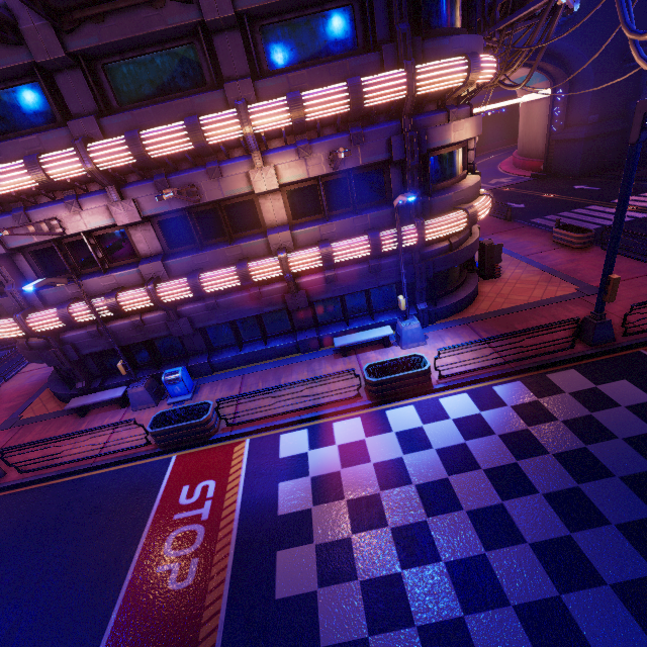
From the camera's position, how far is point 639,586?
5.90m

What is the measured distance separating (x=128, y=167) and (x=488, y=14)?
57.3 ft

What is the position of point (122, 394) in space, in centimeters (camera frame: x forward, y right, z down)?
(1355, -840, 298)

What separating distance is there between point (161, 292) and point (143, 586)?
8.75 metres

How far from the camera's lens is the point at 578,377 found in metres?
10.4

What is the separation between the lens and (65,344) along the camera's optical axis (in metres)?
13.5

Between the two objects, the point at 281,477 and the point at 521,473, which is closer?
the point at 521,473

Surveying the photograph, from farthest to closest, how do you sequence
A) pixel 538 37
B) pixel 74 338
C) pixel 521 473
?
pixel 538 37
pixel 74 338
pixel 521 473

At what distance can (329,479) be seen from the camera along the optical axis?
29.8ft

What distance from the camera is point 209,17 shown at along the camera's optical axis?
9.20 metres

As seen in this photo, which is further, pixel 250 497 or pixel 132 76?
pixel 132 76

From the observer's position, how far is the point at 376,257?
13125 millimetres

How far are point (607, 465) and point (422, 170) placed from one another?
10.7 meters

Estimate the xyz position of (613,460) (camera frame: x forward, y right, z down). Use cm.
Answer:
(795, 711, 336)

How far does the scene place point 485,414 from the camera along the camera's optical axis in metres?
9.91

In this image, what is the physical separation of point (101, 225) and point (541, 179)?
42.4m

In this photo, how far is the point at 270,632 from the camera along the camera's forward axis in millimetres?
6426

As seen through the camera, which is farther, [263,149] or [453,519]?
[263,149]

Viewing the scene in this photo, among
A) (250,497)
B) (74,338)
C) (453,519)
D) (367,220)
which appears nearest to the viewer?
(453,519)

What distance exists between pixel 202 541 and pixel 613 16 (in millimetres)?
46688

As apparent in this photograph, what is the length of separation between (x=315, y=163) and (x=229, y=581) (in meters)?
12.3

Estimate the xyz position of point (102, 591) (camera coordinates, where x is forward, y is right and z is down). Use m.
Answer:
(7.74, -5.29, 6.42)

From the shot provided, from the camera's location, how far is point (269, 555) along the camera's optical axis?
768 cm
